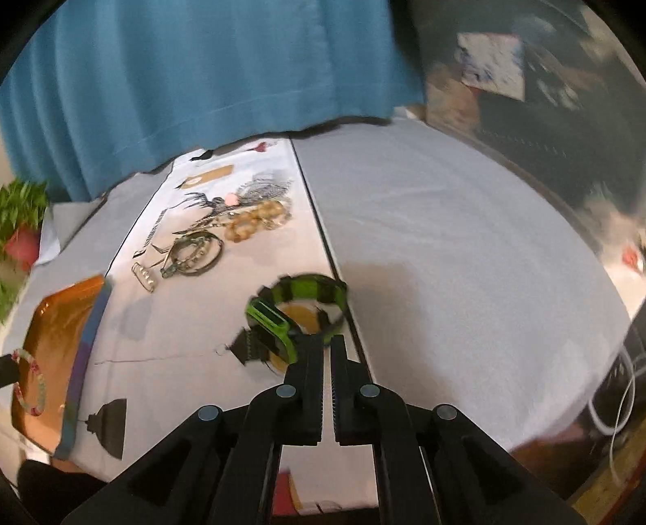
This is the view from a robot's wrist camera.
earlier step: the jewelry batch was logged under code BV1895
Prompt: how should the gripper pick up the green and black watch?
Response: grip it gently by the strap and avoid squeezing the face.

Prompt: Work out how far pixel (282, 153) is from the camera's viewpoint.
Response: roughly 18 in

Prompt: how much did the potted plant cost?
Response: can't tell from the photo

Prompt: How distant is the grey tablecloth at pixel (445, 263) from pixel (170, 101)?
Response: roughly 27 in

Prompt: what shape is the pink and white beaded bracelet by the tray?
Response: a round ring

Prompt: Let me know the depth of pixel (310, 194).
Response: roughly 13 in

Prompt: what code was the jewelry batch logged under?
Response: BV1895

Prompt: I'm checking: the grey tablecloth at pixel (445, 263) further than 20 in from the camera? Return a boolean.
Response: false

